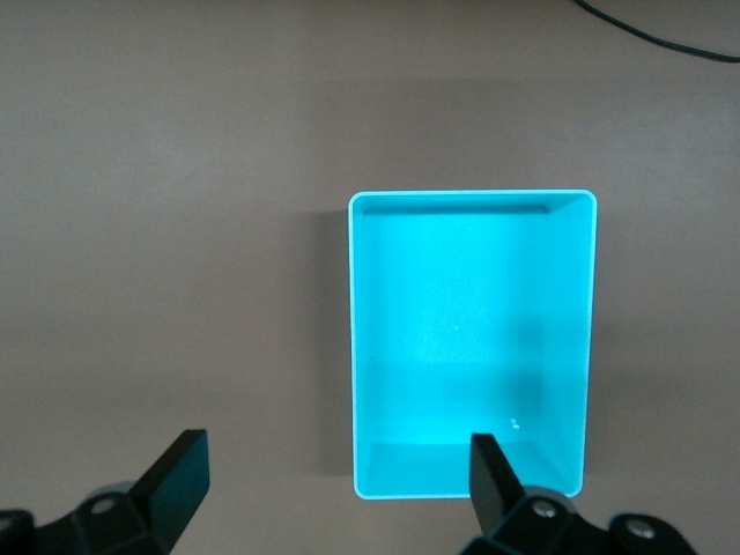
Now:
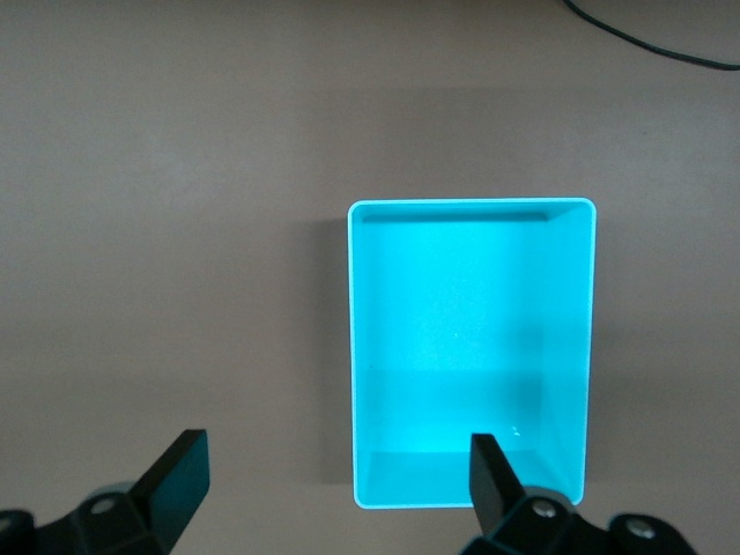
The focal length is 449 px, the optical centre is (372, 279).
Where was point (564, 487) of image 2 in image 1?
[563, 478]
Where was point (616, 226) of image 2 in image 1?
[617, 219]
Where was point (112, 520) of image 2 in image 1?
on the gripper
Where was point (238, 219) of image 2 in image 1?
[239, 210]
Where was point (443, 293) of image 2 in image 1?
[443, 285]
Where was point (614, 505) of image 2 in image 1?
[613, 498]
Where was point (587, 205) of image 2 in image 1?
[589, 197]
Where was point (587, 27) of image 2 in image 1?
[590, 18]
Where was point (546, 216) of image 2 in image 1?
[547, 209]
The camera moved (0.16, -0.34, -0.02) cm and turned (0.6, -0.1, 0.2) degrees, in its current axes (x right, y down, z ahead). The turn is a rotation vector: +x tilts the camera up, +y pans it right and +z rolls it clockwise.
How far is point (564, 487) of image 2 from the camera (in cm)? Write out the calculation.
Match in image 1: (563, 478)
Lens distortion: small
With the camera's turn undone = (563, 478) rotated by (-0.6, 0.1, -0.2) degrees = (566, 483)
Parallax in y = 483 - 487 = -4 px, too small to triangulate
Depth ≈ 48.7 cm
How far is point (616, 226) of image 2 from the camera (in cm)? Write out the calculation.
Match in image 1: (617, 219)
Lens distortion: small
With the camera's turn undone = (617, 219) rotated by (-0.6, 0.1, -0.2) degrees = (617, 223)
Parallax in y = 223 - 226 = -3 px, too small to triangulate
Depth ≈ 53.0 cm
